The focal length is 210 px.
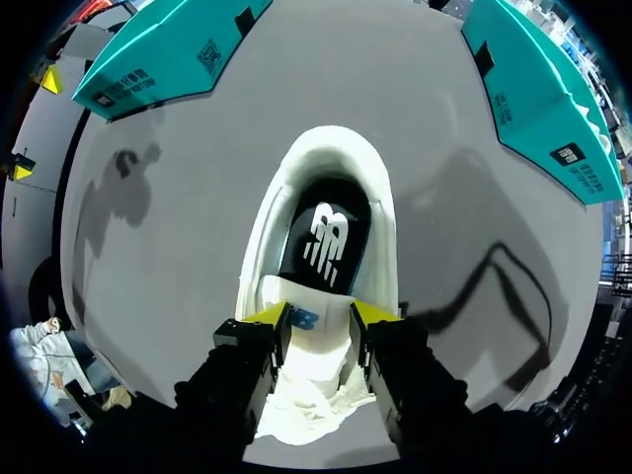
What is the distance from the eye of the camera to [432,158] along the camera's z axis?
19.2cm

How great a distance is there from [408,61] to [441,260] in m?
0.261

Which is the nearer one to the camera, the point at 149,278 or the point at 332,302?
the point at 332,302

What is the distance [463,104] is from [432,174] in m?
0.130

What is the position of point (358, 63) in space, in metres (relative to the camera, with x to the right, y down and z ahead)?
(0.049, -0.210, 0.206)

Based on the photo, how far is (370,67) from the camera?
8.04 inches

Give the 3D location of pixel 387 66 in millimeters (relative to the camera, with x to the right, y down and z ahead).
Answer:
(87, -209, 203)

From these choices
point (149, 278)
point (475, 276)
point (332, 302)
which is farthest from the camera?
point (149, 278)

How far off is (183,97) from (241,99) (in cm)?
11.9

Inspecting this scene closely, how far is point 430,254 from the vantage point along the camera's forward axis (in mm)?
186

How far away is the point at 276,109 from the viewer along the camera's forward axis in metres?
0.208

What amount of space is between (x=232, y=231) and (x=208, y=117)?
0.156 meters

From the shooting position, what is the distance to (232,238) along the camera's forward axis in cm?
20.1

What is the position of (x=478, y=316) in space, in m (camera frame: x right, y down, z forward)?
(0.183, 0.103, 0.175)

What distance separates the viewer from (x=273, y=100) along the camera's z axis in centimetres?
21.0

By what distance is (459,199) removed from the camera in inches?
7.35

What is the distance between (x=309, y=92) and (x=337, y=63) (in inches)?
2.48

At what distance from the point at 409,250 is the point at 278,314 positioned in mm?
143

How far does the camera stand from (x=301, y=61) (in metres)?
0.212

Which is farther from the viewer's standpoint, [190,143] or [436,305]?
[190,143]

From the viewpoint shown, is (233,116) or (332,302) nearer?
(332,302)

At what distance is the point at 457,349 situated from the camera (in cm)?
17.4

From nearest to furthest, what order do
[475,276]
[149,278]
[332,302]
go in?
[332,302] < [475,276] < [149,278]
